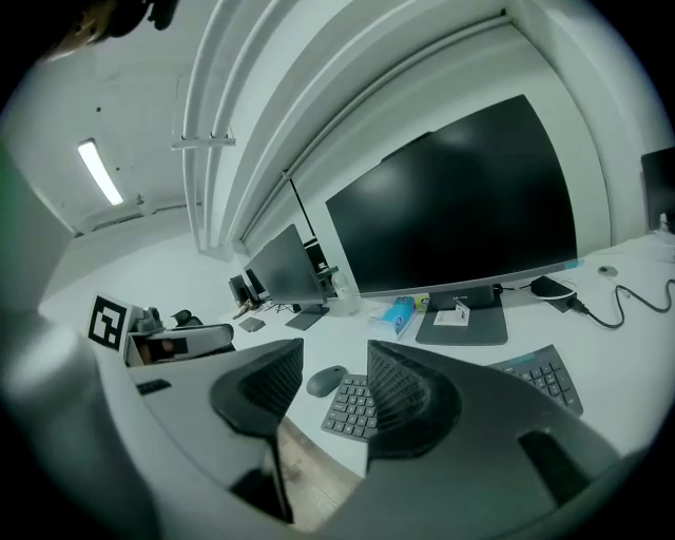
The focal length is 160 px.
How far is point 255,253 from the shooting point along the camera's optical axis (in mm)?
2282

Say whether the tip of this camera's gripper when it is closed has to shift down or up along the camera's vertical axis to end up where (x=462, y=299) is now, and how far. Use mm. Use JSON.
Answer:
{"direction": "down", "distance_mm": 37}

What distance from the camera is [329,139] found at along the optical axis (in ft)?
2.813

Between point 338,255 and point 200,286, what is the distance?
2.864 m

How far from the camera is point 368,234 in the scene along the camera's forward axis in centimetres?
40.4

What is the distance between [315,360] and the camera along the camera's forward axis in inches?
17.99

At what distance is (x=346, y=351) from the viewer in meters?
0.442

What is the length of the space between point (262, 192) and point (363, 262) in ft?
4.525

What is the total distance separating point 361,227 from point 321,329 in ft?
1.506

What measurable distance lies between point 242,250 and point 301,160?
196.1 cm

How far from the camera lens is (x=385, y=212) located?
0.353m

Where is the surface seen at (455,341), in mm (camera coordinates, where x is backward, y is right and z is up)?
(-289, 261, -171)

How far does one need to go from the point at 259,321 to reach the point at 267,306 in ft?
1.554

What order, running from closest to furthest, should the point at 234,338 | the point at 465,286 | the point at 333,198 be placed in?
1. the point at 465,286
2. the point at 333,198
3. the point at 234,338

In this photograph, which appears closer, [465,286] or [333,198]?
[465,286]

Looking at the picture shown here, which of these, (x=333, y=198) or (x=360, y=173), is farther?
(x=360, y=173)

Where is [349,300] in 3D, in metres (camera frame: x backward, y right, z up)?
(-0.631, 0.047, -0.142)

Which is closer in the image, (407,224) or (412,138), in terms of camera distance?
(407,224)

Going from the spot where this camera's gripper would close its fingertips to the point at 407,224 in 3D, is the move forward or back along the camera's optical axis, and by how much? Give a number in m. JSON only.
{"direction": "forward", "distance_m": 0.222}

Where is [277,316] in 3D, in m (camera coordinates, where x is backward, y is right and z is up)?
(-1.059, -0.424, -0.369)

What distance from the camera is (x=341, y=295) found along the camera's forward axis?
2.077 ft

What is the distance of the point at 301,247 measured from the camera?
0.568 metres

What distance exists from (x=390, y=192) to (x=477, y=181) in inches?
6.93

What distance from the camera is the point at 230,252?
104.62 inches

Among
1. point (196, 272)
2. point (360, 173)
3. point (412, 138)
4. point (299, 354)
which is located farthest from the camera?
point (196, 272)

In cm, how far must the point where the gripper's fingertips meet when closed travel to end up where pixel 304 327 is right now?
66.4

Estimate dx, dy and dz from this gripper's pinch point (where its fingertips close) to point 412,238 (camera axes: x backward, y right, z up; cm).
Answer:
(-22.5, 17.3, 11.1)
